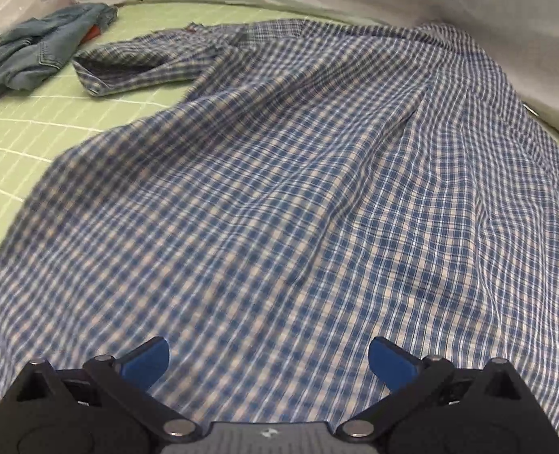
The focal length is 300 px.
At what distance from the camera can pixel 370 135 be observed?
23.5cm

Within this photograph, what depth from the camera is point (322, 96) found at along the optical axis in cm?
26.9

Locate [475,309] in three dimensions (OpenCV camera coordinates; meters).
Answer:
(0.135, 0.052, 0.168)

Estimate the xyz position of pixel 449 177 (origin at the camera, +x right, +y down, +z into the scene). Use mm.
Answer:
(146, -46, 229)

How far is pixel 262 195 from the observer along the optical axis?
217 mm

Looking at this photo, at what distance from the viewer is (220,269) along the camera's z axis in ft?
0.59

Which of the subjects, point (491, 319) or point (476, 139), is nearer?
point (491, 319)

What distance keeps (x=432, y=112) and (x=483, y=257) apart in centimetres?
16.0

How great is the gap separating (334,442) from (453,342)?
0.16 m

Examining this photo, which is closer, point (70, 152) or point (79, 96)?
point (70, 152)

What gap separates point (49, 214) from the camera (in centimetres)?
18.0

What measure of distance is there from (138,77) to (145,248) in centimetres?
20.9

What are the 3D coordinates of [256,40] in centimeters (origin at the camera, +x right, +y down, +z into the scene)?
(-2.6, -23.8, 32.8)

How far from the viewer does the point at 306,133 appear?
0.820ft

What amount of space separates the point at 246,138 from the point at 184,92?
0.10 m

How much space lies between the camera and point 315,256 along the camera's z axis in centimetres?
18.9

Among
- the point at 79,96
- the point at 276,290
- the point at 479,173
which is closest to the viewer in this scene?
the point at 276,290

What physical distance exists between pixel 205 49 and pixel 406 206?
0.915 ft

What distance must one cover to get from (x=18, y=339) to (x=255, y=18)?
1.697 feet

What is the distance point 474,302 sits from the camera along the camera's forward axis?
17.0 centimetres

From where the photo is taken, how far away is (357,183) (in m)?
0.21

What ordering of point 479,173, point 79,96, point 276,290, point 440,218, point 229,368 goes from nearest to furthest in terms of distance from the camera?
point 229,368 → point 276,290 → point 440,218 → point 479,173 → point 79,96

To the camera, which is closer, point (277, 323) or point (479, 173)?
point (277, 323)
